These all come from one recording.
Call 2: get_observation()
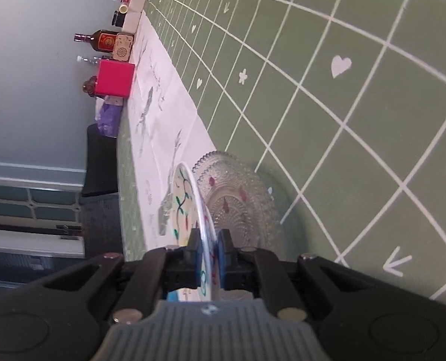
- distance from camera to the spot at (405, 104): 0.104 meters
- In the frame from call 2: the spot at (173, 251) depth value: 0.098 meters
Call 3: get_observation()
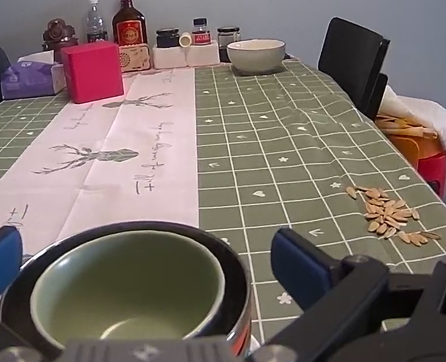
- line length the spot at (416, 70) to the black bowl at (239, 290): 1.386 meters
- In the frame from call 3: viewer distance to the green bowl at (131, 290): 0.252 meters
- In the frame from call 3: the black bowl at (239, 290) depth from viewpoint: 0.210 meters
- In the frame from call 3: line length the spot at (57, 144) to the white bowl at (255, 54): 0.535 meters
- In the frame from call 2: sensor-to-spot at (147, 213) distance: 0.510 meters
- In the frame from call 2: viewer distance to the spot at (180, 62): 0.394 meters
